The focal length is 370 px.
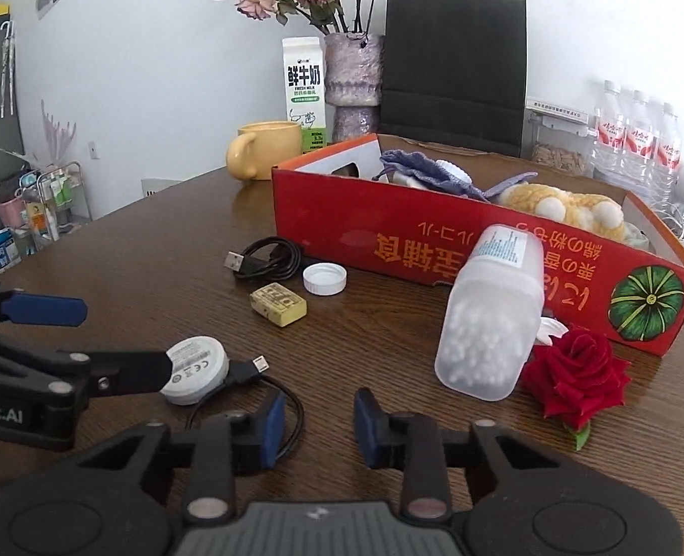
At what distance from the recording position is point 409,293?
258mm

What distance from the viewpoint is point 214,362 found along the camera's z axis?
0.566 ft

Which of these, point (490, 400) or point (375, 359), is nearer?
point (490, 400)

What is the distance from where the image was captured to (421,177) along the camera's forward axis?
0.884 ft

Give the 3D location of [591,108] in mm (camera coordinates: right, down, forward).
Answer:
(468, -325, 530)

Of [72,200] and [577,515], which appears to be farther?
[72,200]

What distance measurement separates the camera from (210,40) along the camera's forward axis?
0.839m

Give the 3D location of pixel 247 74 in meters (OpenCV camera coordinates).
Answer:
(-0.234, -0.530, 0.842)

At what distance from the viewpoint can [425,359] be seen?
0.656 ft

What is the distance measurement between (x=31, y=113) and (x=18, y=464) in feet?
8.196

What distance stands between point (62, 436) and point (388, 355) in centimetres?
16.6

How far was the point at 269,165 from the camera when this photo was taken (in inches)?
19.95

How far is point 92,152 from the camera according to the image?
4.377 feet

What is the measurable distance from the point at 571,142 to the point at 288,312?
54.0 cm

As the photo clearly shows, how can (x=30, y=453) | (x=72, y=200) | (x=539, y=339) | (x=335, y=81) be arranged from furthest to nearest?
(x=72, y=200), (x=335, y=81), (x=539, y=339), (x=30, y=453)

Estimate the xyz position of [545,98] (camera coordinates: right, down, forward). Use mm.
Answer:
(385, -345, 571)

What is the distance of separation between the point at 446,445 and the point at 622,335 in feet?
0.684

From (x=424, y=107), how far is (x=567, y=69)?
302mm

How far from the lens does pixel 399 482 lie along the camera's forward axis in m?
0.135

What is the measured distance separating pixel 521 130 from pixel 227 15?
2.570ft

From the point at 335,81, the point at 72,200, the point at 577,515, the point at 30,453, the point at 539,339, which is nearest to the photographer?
the point at 577,515

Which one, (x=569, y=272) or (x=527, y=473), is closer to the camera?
(x=527, y=473)

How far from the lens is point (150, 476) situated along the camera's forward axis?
0.061 metres
